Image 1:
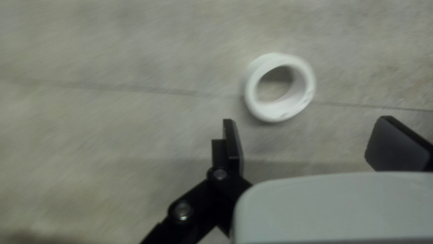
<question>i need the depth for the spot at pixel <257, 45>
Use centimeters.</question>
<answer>24</answer>
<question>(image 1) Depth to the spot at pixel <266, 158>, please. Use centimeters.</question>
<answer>28</answer>
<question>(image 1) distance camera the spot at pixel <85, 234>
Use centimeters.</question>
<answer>32</answer>
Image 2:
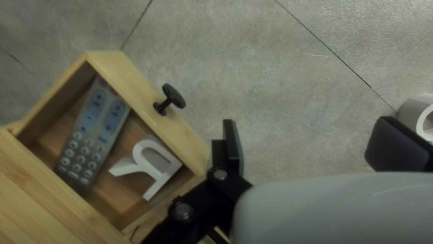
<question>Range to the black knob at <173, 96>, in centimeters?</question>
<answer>25</answer>
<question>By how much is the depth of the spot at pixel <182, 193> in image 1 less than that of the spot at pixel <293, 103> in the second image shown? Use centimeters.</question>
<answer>5</answer>
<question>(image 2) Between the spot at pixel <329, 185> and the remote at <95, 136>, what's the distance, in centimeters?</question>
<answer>27</answer>
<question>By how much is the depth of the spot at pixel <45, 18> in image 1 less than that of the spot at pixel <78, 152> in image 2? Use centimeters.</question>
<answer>6</answer>
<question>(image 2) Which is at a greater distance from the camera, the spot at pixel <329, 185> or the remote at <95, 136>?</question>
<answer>remote at <95, 136></answer>
